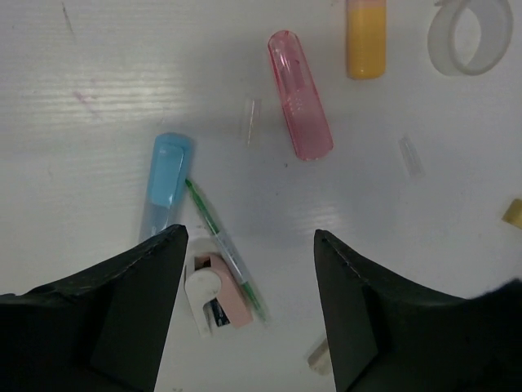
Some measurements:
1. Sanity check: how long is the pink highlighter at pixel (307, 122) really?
8.6 centimetres
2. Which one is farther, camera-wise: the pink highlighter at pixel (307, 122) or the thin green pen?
the thin green pen
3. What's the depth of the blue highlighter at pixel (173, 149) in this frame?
20.1 centimetres
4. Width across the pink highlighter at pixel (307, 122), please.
2.4 centimetres
